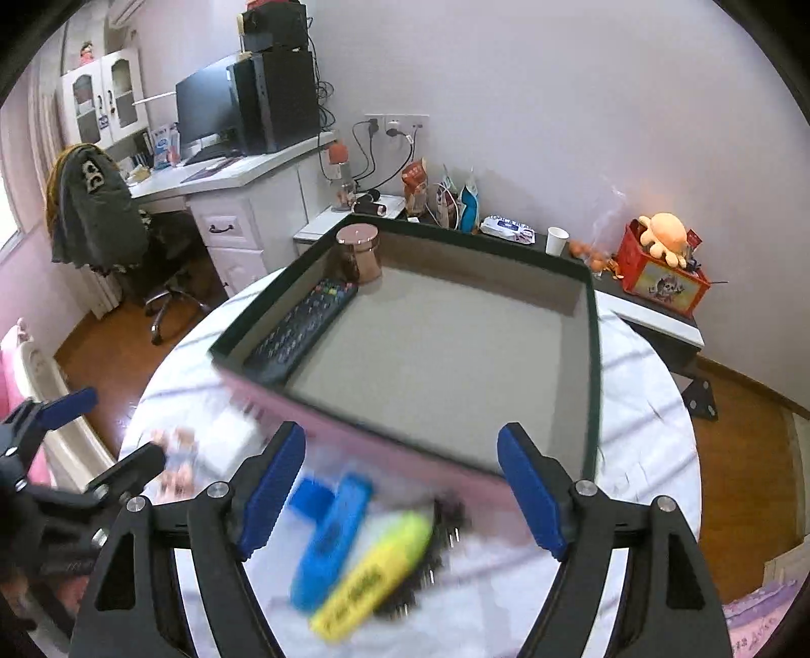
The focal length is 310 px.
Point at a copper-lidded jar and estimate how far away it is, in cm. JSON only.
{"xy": [358, 241], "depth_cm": 30.6}
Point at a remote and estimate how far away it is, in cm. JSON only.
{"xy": [274, 359], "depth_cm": 25.1}
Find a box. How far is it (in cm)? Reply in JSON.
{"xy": [651, 279], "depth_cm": 74.5}
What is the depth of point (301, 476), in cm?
20.5
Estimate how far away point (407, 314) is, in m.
0.306
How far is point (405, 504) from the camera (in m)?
0.192
